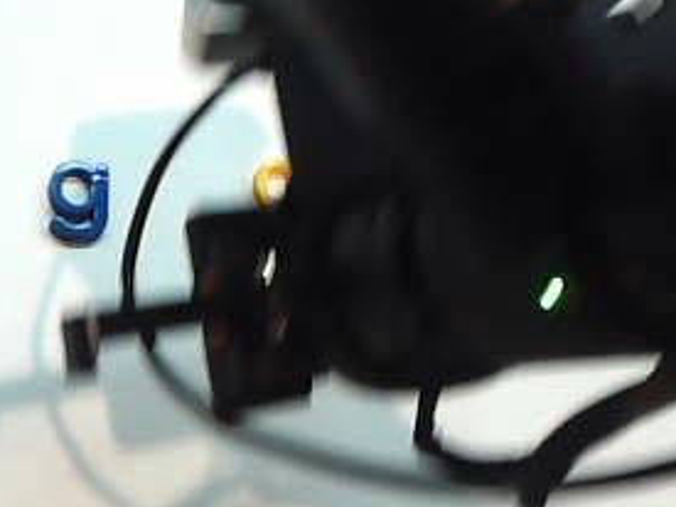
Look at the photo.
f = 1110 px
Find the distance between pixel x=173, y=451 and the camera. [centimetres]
41.8

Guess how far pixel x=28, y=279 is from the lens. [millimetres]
420

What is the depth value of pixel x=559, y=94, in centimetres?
18.7

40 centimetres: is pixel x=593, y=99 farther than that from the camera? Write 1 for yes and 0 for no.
0

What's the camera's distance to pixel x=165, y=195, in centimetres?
45.3

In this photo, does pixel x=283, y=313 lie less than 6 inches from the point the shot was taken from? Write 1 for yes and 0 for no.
0

